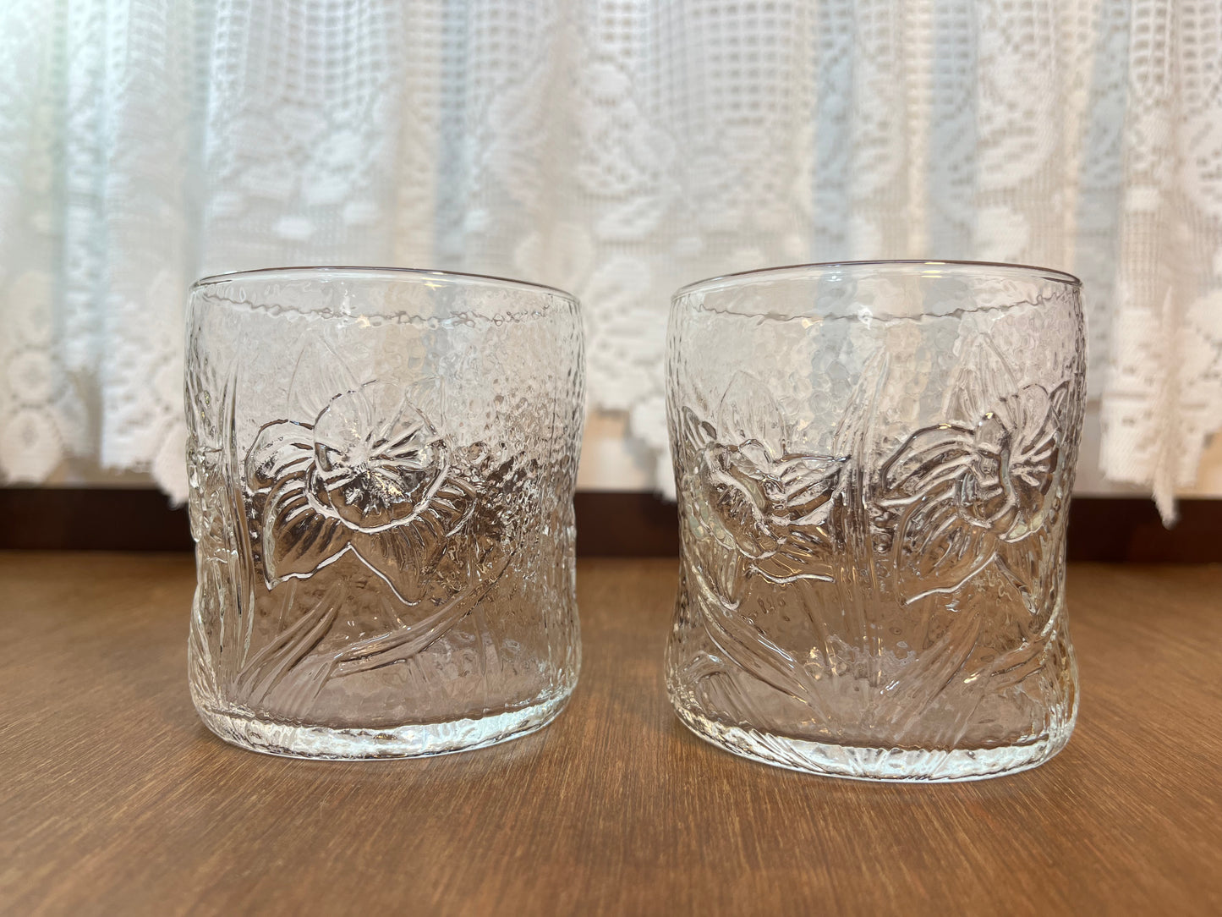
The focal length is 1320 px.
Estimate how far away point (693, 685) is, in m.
0.277
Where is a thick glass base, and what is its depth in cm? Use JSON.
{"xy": [876, 755], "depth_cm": 24.9}
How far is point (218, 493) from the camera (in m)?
0.271
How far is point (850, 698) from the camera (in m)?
0.251
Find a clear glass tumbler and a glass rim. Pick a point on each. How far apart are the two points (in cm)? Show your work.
Clear glass tumbler: pixel (875, 515), depth ≈ 25.2 cm
Glass rim: pixel (873, 266), depth ≈ 25.3 cm
Gap in the image plane ≈ 4.8 cm
Depth gap = 25.3 - 25.2 = 0.1 cm
Straight-line distance = sqrt(gap in the image plane^2 + depth gap^2) = sqrt(4.8^2 + 0.1^2) = 4.8 cm
